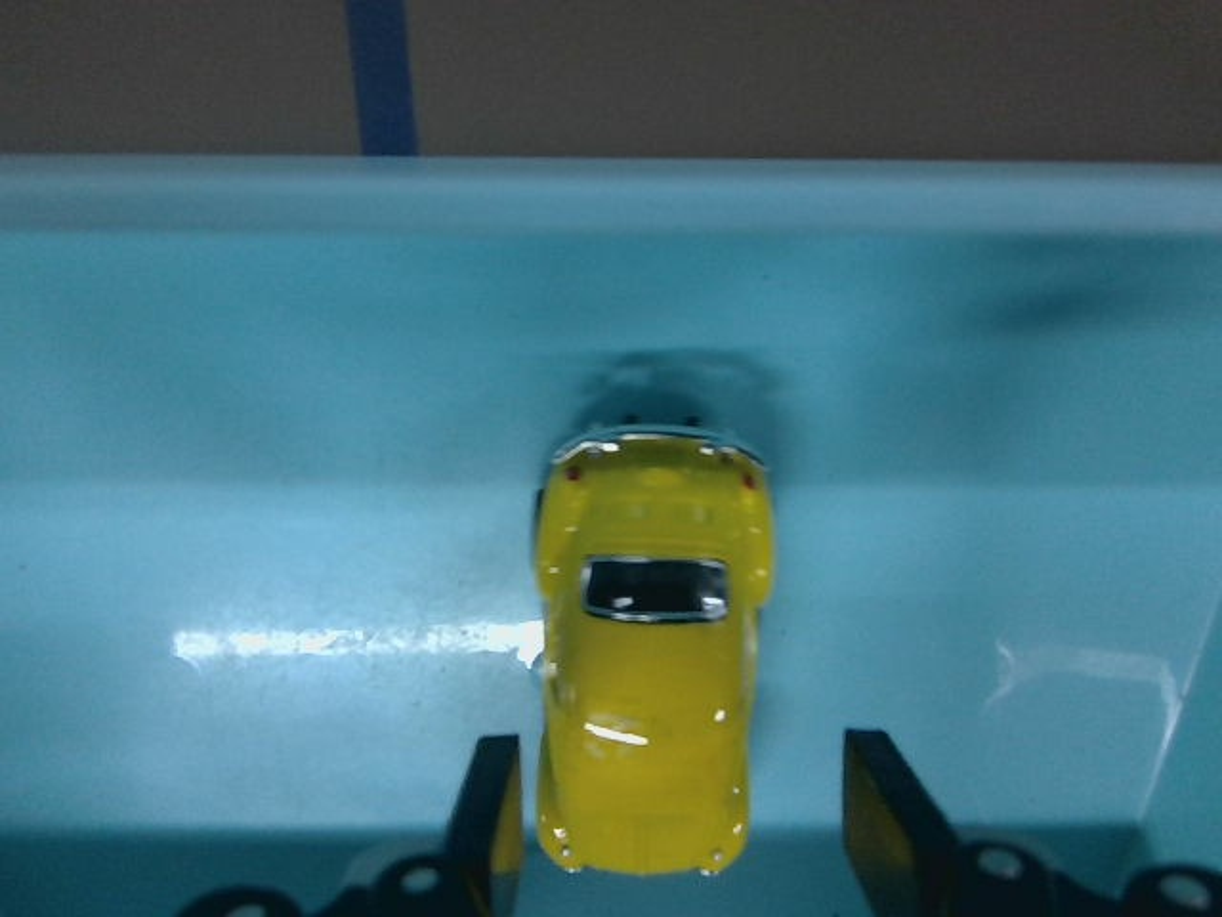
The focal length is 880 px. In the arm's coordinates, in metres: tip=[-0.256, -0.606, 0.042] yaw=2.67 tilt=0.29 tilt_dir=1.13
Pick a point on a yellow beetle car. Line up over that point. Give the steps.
Yellow beetle car: pixel (655, 514)
Spot straight below the gripper: (680, 764)
Offset right in the picture: about -0.004 m
Offset up in the picture: about 0.047 m
Picture right, in the arm's axes = (cos(yaw), sin(yaw)) = (cos(2.67), sin(2.67)) = (-0.891, 0.454)
Picture up, in the arm's axes = (-sin(yaw), cos(yaw)) = (-0.454, -0.891)
Move = offset right * picture right + offset up * picture up = -0.004 * (-0.891, 0.454) + 0.047 * (-0.454, -0.891) = (-0.018, -0.044) m
New position = tip + move = (-0.256, -0.606) + (-0.018, -0.044) = (-0.274, -0.650) m
Length of the move = sqrt((-0.018)^2 + (-0.044)^2) = 0.048 m
Lined up already (within 0.02 m)? 0.048 >= 0.02, so no
